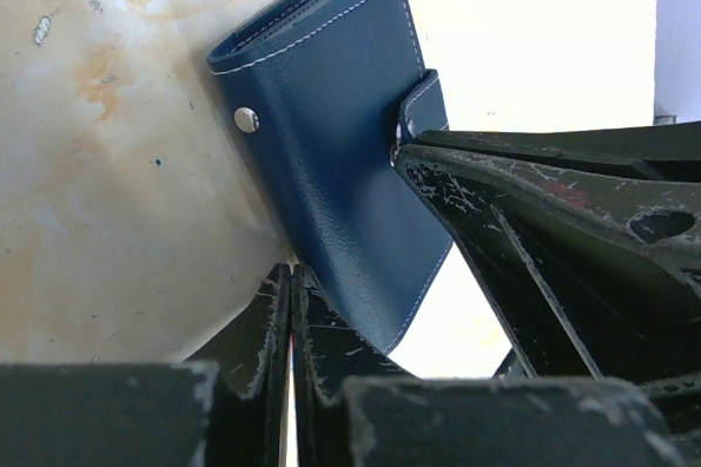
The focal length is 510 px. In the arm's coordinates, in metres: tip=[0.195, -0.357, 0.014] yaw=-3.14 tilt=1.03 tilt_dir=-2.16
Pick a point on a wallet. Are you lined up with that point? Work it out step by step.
Wallet: at (328, 85)
Spot straight below the gripper: (289, 275)
Offset right in the image ≈ 0.004 m
Offset up in the image ≈ 0.054 m
Image right, in the arm's axes = (cos(yaw), sin(yaw)) = (cos(-3.14), sin(-3.14)) = (-1.000, -0.002)
Image up, in the arm's axes = (-sin(yaw), cos(yaw)) = (0.002, -1.000)
Move = offset right · image right + offset up · image up = 0.004 · (-1.000, -0.002) + 0.054 · (0.002, -1.000) = (-0.004, -0.054) m
Target = tip + move = (0.195, -0.357) + (-0.004, -0.054) = (0.191, -0.411) m
Distance to move = √((-0.004)² + (-0.054)²) = 0.054 m
Lined up (within 0.02 m)? 0.054 ≥ 0.02, so no
